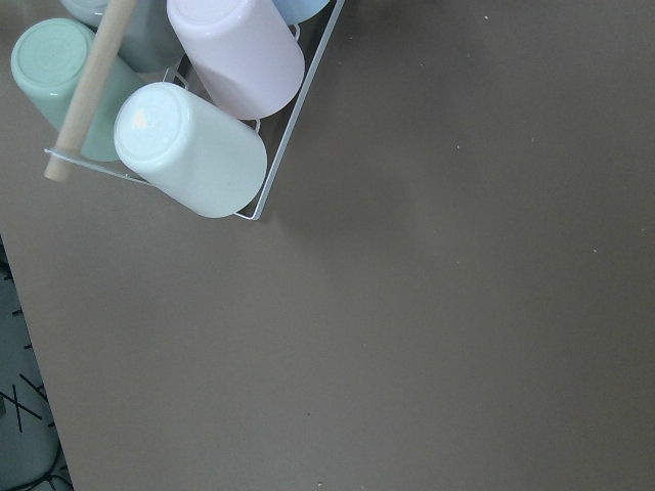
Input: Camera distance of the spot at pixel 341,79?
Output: Around 42.0 centimetres.
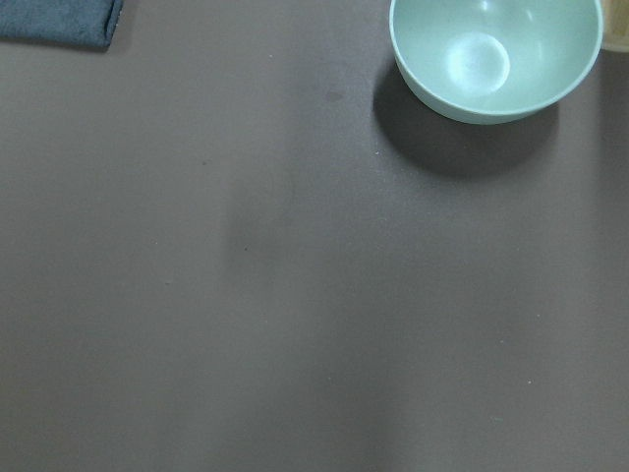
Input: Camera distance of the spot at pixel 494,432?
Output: Around 29.7 centimetres.
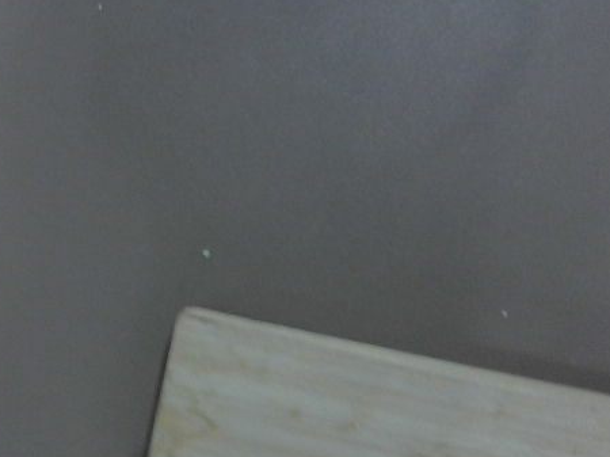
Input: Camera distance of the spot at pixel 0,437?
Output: Around 22.9 centimetres.
